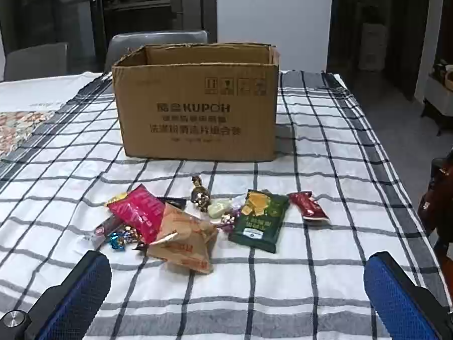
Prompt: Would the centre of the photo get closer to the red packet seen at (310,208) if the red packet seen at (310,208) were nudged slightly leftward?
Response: Yes.

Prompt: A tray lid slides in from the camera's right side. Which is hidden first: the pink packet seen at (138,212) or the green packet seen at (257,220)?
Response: The green packet.

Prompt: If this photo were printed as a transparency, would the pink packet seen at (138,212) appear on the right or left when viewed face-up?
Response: Left.

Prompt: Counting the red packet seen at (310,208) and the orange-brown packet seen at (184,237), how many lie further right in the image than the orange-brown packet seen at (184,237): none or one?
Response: One.

